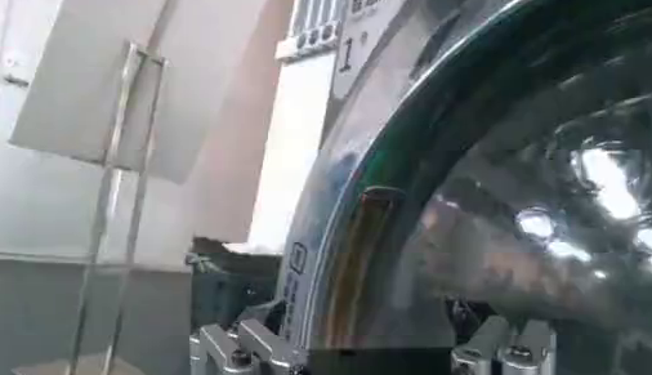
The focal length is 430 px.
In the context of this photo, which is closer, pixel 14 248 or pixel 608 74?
pixel 608 74

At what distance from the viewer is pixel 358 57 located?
0.407 metres

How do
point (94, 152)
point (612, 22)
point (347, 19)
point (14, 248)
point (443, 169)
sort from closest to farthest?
point (612, 22)
point (443, 169)
point (347, 19)
point (94, 152)
point (14, 248)

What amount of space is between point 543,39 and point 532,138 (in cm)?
6.5

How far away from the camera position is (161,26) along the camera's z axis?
1.371 m

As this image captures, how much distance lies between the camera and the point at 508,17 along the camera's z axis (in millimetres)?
237

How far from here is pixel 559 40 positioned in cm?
24.2

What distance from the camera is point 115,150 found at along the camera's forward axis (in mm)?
1338

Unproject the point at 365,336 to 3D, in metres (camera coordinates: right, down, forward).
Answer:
(0.031, 0.117, 0.327)

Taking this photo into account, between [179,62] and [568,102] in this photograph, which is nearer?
[568,102]

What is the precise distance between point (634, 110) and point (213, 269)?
1.482 metres

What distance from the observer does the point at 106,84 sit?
1301mm

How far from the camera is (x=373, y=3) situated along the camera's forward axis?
1.324ft

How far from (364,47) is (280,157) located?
1732 mm

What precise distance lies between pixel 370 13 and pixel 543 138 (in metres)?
0.208

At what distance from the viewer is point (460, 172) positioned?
30.9 cm

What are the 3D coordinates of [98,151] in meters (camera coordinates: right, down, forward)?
(-0.688, -0.108, 1.333)
